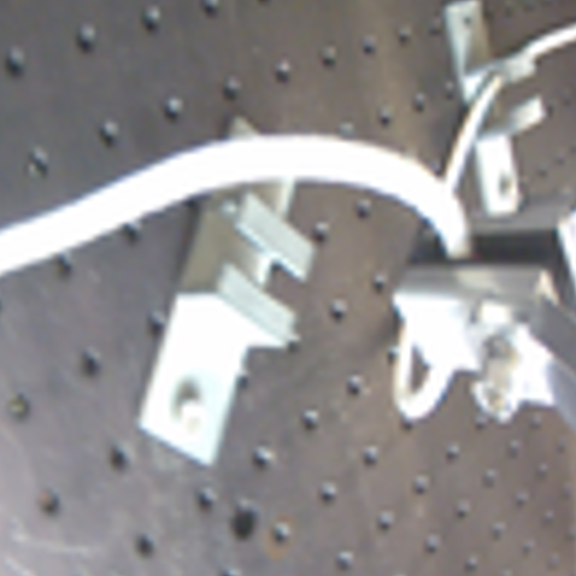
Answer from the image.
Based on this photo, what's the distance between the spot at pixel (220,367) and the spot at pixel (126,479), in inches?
1.8 in.

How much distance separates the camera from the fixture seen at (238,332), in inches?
8.4 in.

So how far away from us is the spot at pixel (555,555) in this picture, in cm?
35.8 cm.

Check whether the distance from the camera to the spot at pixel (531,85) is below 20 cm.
No.

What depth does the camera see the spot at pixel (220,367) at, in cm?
22.2 cm.

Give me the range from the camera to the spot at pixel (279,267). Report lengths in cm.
24.1 cm.

